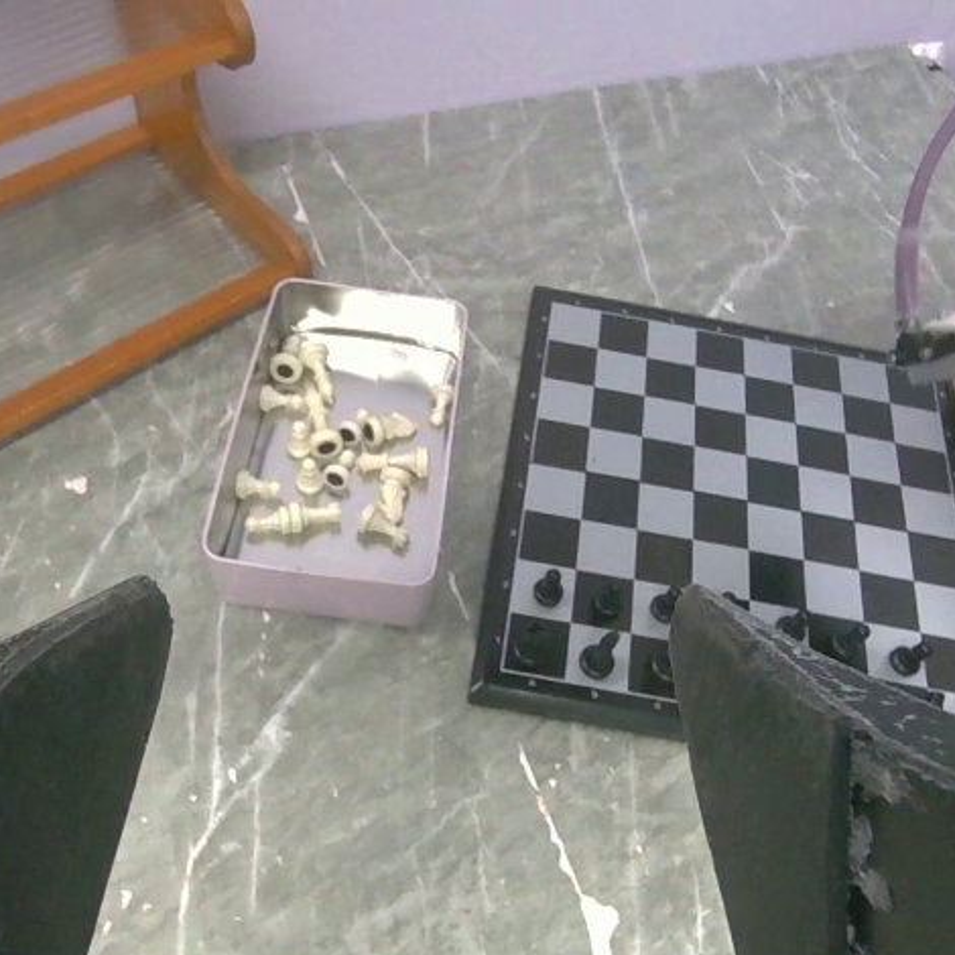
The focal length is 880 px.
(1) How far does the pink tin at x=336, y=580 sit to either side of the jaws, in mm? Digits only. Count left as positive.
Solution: 52
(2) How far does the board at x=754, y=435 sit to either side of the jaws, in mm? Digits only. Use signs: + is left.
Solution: -186
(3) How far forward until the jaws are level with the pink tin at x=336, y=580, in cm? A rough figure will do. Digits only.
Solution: 16
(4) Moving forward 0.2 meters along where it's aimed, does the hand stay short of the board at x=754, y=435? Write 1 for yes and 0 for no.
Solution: 1
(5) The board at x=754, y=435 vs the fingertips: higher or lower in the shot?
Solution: higher
